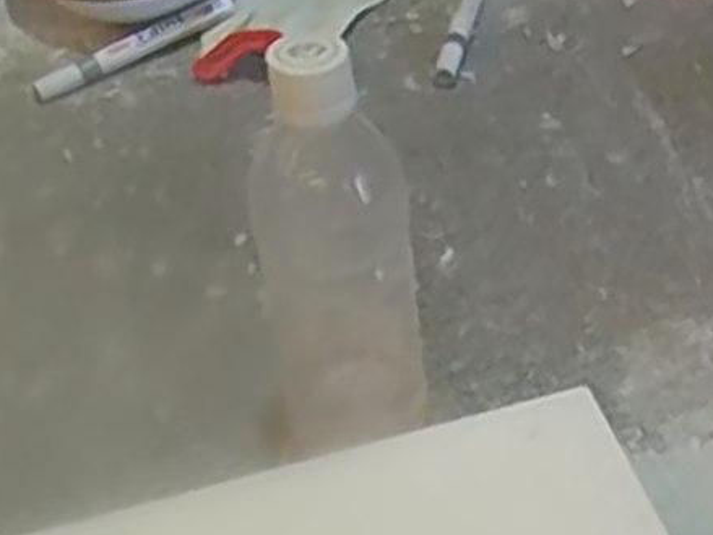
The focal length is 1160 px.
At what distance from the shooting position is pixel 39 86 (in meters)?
0.74

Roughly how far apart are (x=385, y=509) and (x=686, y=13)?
0.47 meters

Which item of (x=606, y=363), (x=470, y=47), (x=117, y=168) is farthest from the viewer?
(x=470, y=47)

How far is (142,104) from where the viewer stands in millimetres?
745

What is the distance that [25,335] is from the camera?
60.5cm

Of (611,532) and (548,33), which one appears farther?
(548,33)

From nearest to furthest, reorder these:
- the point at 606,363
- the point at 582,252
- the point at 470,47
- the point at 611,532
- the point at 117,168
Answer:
1. the point at 611,532
2. the point at 606,363
3. the point at 582,252
4. the point at 117,168
5. the point at 470,47

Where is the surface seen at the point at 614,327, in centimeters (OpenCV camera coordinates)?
(13.5, 3.1, 59.8)

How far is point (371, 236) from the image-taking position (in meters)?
0.47

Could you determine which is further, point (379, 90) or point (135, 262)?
point (379, 90)

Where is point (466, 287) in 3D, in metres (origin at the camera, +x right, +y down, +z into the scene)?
(0.059, 0.010, 0.622)

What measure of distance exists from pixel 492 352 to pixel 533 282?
0.06 m

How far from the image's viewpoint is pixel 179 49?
782 millimetres

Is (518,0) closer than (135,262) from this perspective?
No

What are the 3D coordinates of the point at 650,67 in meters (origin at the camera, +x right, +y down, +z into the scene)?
(0.194, -0.132, 0.752)

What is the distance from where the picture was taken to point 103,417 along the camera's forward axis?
22.30 inches

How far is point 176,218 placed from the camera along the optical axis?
0.66 m

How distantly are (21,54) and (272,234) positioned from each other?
0.40m

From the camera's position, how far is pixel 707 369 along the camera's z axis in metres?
0.57

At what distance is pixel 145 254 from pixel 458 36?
266mm

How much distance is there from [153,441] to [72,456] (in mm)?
37

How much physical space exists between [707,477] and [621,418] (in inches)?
1.99

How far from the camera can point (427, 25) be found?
0.80 metres
